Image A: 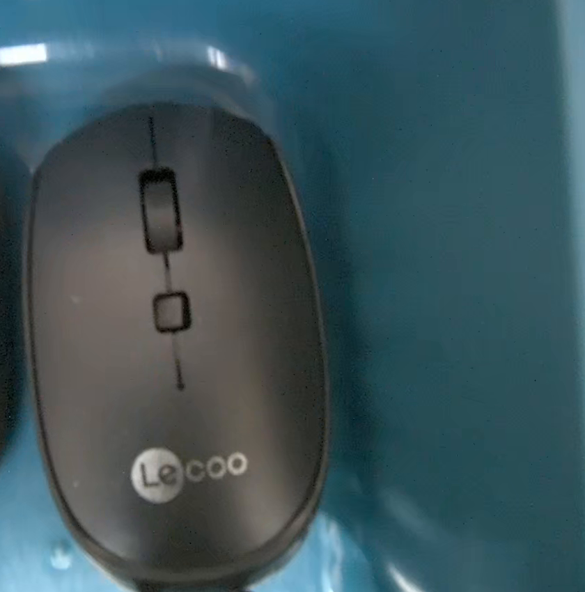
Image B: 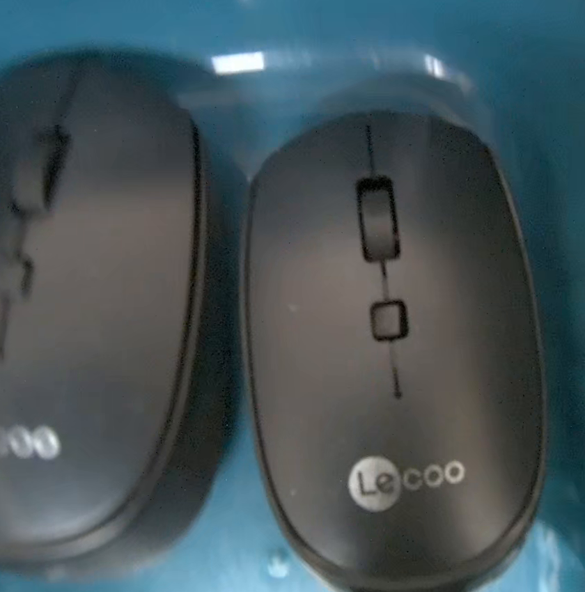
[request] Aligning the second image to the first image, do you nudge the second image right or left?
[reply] left
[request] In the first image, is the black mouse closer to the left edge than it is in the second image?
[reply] yes
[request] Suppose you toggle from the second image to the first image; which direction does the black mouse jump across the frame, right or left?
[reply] left
